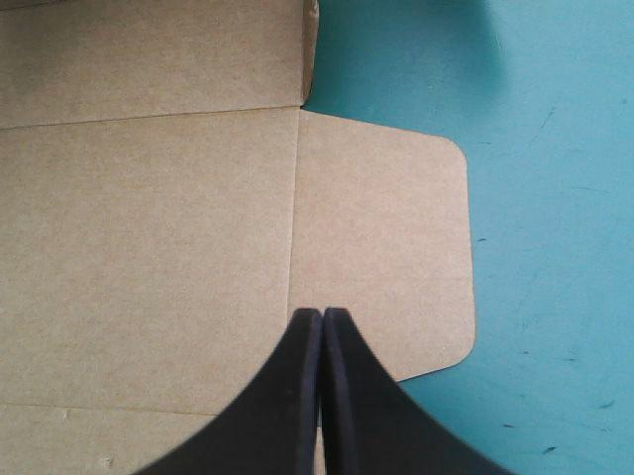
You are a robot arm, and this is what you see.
measured depth of the spot at pixel x=305, y=214 ... 0.280 m
estimated 3D distance, the spot at pixel x=313, y=123 to the spot at pixel x=199, y=387 ... 0.163 m
distance between the spot at pixel x=360, y=187 and the spot at pixel x=297, y=237 ... 0.046 m
estimated 3D distance, the spot at pixel x=476, y=99 to the spot at pixel x=305, y=214 ... 0.118 m
lens-to-spot at pixel x=360, y=187 distance ... 0.278 m
depth of the spot at pixel x=476, y=99 ... 0.281 m
